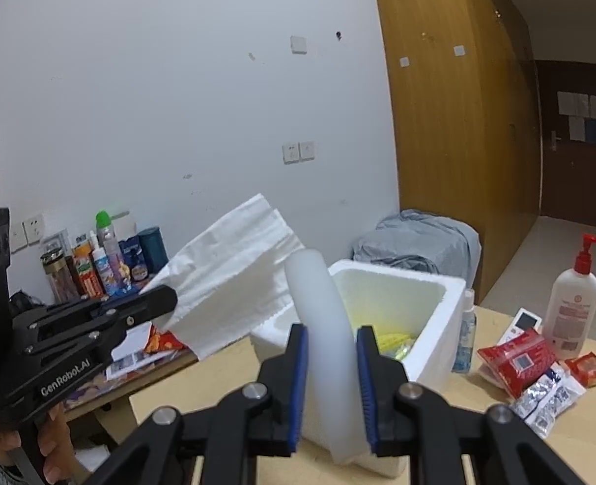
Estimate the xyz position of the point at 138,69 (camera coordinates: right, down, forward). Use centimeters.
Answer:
(-59.4, -62.3, 84.4)

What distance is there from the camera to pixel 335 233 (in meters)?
1.57

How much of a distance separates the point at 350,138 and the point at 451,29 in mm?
889

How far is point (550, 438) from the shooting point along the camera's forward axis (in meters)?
0.20

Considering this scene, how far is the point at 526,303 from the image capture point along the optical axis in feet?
5.04

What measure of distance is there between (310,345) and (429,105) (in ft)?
5.77

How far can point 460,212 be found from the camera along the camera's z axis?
1.56 meters

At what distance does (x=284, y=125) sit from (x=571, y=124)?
11.697ft

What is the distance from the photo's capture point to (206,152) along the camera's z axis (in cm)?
108.4

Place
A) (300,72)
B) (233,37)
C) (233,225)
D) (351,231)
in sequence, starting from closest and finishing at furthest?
(233,225), (233,37), (300,72), (351,231)

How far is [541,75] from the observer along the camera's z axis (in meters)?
2.36

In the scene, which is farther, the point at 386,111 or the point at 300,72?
the point at 386,111

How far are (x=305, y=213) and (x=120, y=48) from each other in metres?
1.11

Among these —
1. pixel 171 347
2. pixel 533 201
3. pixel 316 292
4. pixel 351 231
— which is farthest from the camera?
pixel 533 201

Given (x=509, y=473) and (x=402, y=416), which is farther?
(x=402, y=416)

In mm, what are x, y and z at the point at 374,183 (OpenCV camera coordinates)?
(442, -346, 1698)

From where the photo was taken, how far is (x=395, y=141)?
5.746ft

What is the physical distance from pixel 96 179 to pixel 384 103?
157.3 centimetres

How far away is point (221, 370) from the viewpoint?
0.47m

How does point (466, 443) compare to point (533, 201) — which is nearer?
point (466, 443)

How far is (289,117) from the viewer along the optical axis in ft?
4.18

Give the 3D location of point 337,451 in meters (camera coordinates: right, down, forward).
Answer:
(0.013, 0.077, 0.092)

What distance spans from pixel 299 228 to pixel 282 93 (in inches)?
24.92
